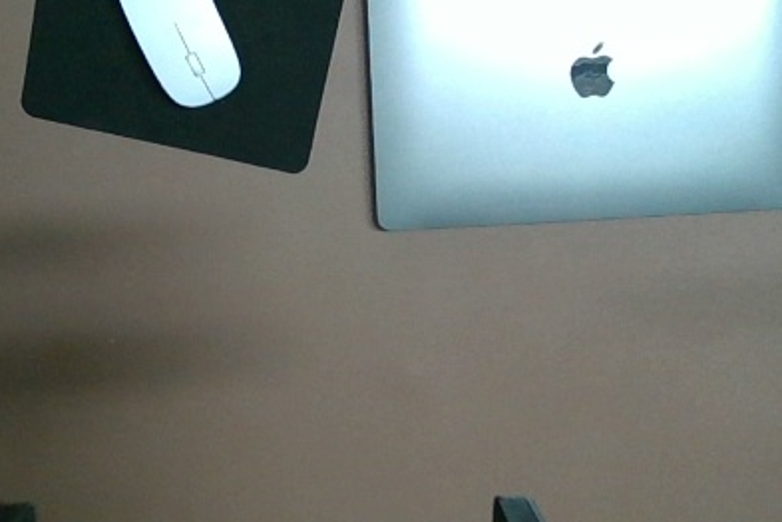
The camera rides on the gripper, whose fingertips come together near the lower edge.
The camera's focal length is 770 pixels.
I need to center on the silver-grey laptop. Shift left or right? Answer: Right.
To point my fingers straight at the silver-grey laptop, up or down in my image? Answer: Up.
